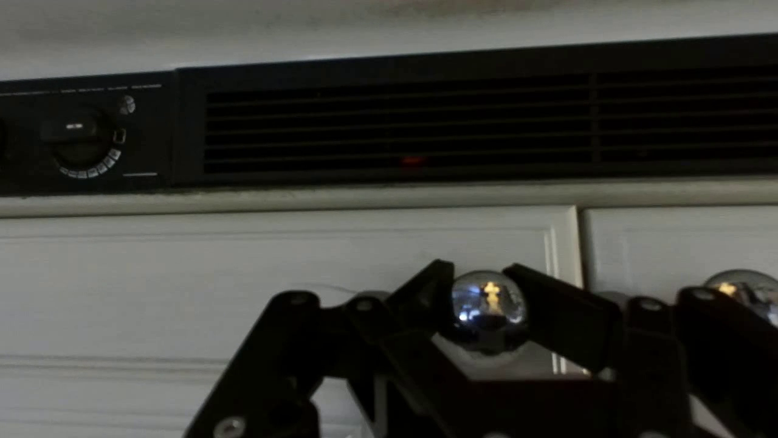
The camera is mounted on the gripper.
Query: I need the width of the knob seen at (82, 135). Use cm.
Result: 3.2 centimetres
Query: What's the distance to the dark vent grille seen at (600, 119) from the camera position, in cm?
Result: 16.3 centimetres
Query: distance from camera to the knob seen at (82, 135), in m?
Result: 0.181 metres
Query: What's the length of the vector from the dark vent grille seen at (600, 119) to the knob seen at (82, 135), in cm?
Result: 20.2 centimetres
